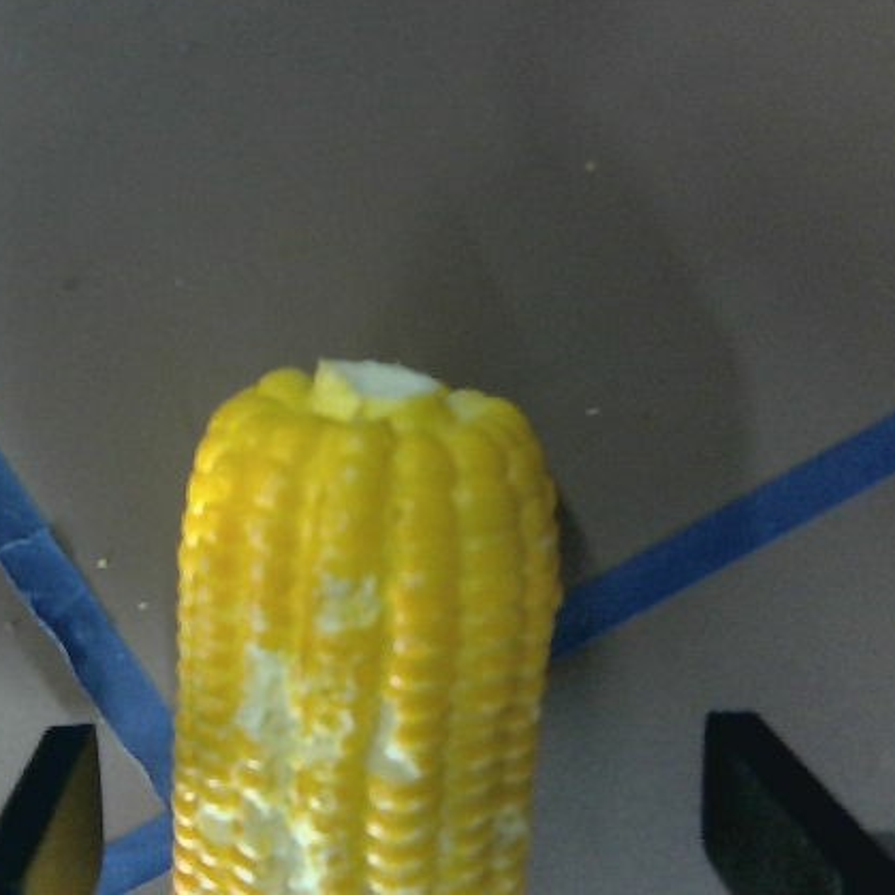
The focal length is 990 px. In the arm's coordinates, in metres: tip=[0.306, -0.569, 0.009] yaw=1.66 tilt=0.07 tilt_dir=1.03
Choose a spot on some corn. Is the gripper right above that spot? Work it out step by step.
Corn: at (370, 543)
Spot straight below the gripper: (394, 741)
Gap right in the image ≈ -0.007 m
Gap up in the image ≈ 0.046 m
Image right, in the arm's axes = (cos(yaw), sin(yaw)) = (cos(1.66), sin(1.66)) = (-0.089, 0.996)
Image up, in the arm's axes = (-sin(yaw), cos(yaw)) = (-0.996, -0.089)
Move = gap right × image right + gap up × image up = -0.007 × (-0.089, 0.996) + 0.046 × (-0.996, -0.089) = (-0.045, -0.011) m
New position = tip + move = (0.306, -0.569) + (-0.045, -0.011) = (0.261, -0.580) m
Distance to move = √((-0.045)² + (-0.011)²) = 0.046 m
Lined up (within 0.02 m)? 0.046 ≥ 0.02, so no
